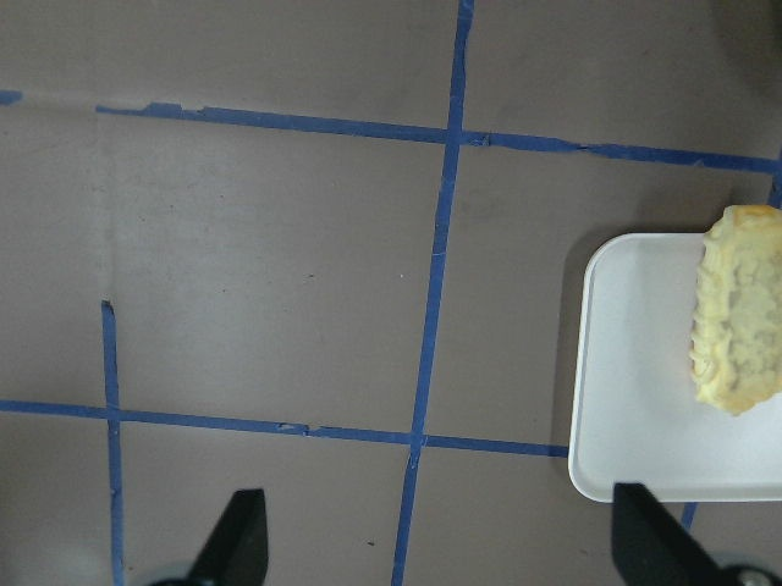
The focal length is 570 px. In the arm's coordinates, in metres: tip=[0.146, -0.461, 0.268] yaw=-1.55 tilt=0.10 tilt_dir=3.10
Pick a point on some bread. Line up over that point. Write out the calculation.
Bread: pixel (737, 332)
Where the gripper would land: (411, 293)
Error right in the picture ≈ 0.223 m
Error up in the picture ≈ -0.024 m
Picture right, in the arm's axes = (cos(yaw), sin(yaw)) = (cos(-1.55), sin(-1.55)) = (0.021, -1.000)
Picture up, in the arm's axes = (-sin(yaw), cos(yaw)) = (1.000, 0.021)
Move = error right × picture right + error up × picture up = 0.223 × (0.021, -1.000) + (-0.024) × (1.000, 0.021) = (-0.019, -0.224) m
Target = tip + move = (0.146, -0.461) + (-0.019, -0.224) = (0.127, -0.685) m
Distance to move = √((-0.019)² + (-0.224)²) = 0.225 m
Lined up to begin with (within 0.02 m)? 0.225 ≥ 0.02, so no
